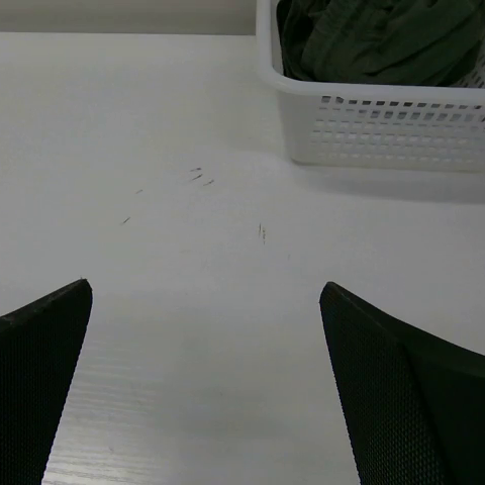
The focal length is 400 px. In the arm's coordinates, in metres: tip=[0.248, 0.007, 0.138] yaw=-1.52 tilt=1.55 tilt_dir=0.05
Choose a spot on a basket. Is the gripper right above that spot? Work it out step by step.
Basket: pixel (464, 126)
Going straight down, the gripper lands at: (218, 397)
Gap right in the picture ~ 0.199 m
Gap up in the picture ~ 0.193 m
Picture right, in the arm's axes = (cos(yaw), sin(yaw)) = (cos(-1.52), sin(-1.52)) = (0.051, -0.999)
Picture up, in the arm's axes = (-sin(yaw), cos(yaw)) = (0.999, 0.051)
Move = gap right * picture right + gap up * picture up = 0.199 * (0.051, -0.999) + 0.193 * (0.999, 0.051) = (0.203, -0.189) m
Target = tip + move = (0.248, 0.007) + (0.203, -0.189) = (0.451, -0.182) m
Length of the move = sqrt(0.203**2 + (-0.189)**2) = 0.277 m
Lined up (within 0.02 m)? 0.277 >= 0.02, so no
